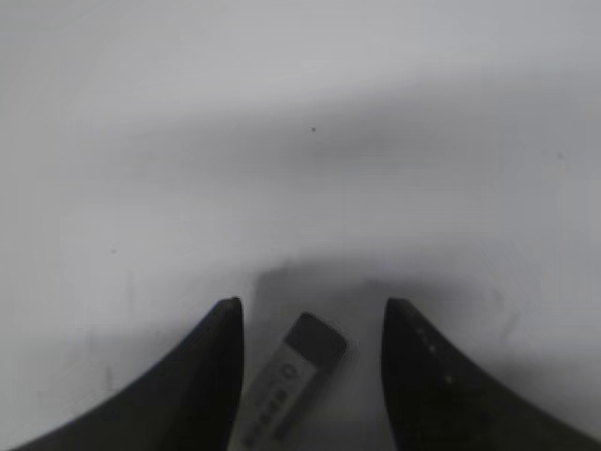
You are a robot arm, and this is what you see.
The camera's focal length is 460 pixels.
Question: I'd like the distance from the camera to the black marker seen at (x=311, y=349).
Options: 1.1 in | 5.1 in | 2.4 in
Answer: 5.1 in

